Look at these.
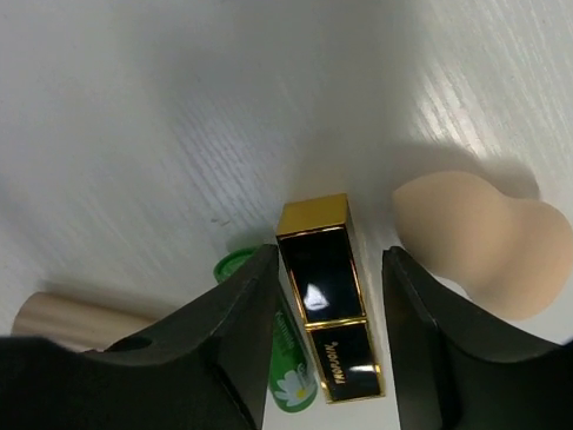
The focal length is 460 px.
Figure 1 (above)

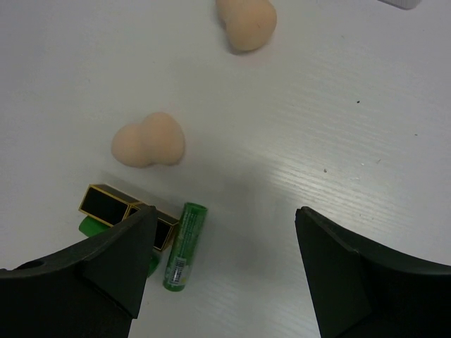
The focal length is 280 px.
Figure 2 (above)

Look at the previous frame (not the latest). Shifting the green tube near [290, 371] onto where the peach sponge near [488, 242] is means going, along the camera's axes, 6 cm right, 5 cm up and 4 cm back.
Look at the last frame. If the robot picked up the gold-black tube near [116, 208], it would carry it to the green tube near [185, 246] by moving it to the right in the frame.
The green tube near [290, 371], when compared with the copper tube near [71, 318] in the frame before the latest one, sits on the right.
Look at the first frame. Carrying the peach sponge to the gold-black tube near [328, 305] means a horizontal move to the left in the frame.
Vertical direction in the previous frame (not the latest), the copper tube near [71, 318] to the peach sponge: up.
